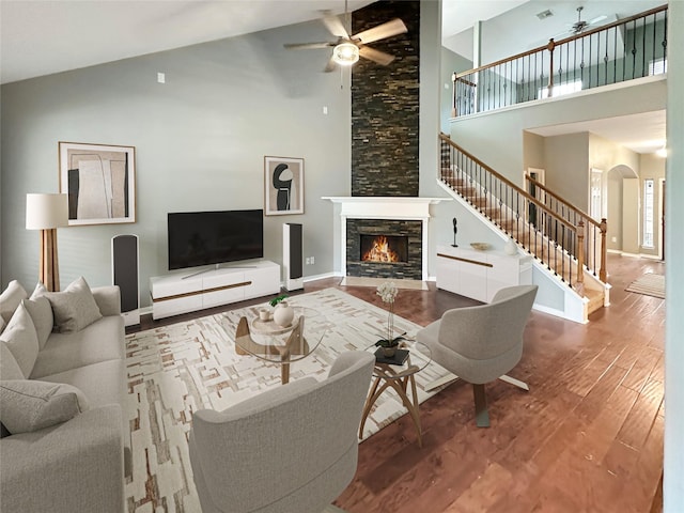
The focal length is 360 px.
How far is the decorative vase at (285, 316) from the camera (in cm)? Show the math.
Edge pixels: (284, 301), (284, 328)
Actual size ≈ 21.3 cm
Size in the image = 328 - 301 = 27 px
Depth = focal length * actual size / size in the image = 360 * 21.3 / 27 = 284.0 cm
